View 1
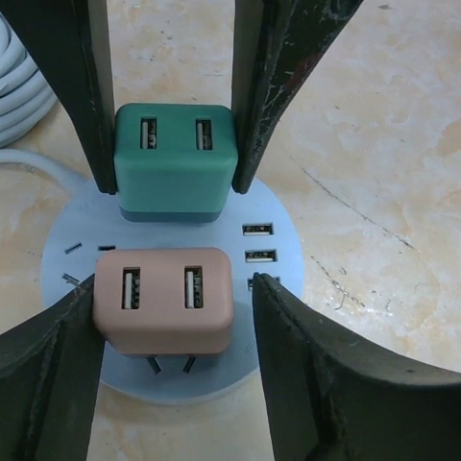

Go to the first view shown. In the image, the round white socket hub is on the left.
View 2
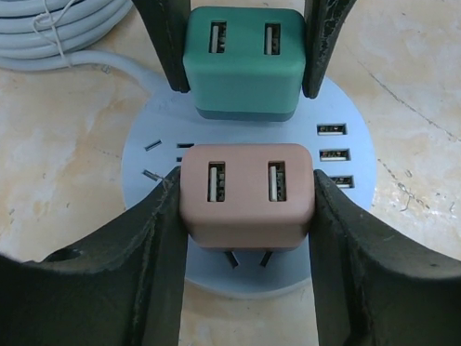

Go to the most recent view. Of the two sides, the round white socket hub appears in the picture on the right.
